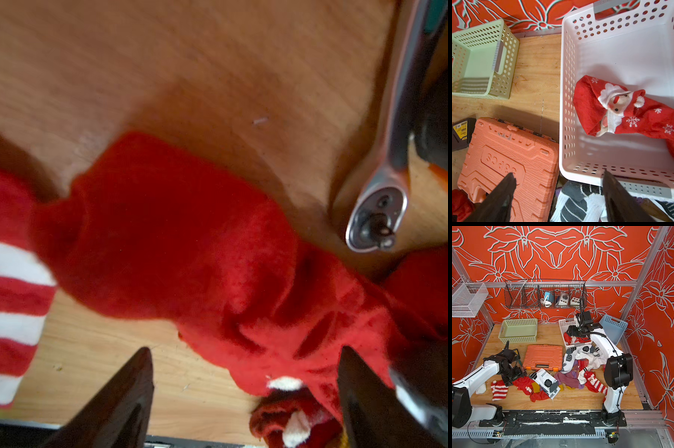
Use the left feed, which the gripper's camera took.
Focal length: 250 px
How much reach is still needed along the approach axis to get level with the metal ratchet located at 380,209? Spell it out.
one inch
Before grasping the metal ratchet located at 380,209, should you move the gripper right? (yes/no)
yes
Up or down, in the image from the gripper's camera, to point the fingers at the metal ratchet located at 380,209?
up
